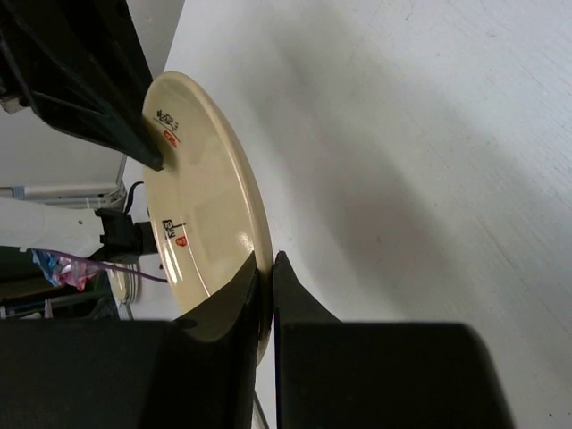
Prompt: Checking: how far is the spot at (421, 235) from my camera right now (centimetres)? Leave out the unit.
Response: 27.4

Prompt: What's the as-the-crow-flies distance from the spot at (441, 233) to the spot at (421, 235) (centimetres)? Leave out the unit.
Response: 1.7

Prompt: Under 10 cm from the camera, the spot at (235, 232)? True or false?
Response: False

